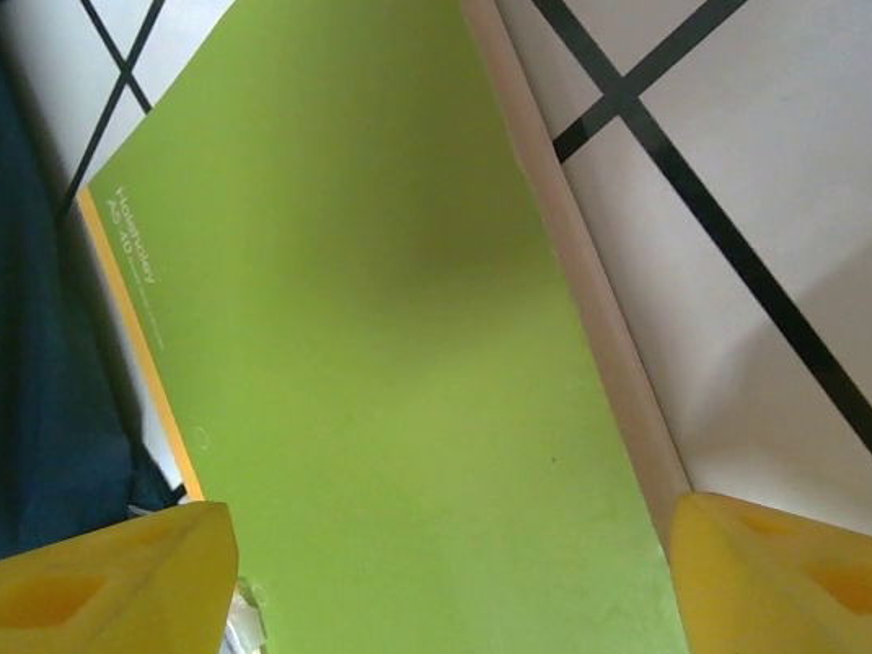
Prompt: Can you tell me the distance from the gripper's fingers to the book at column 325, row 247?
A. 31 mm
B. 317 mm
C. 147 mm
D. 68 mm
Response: D.

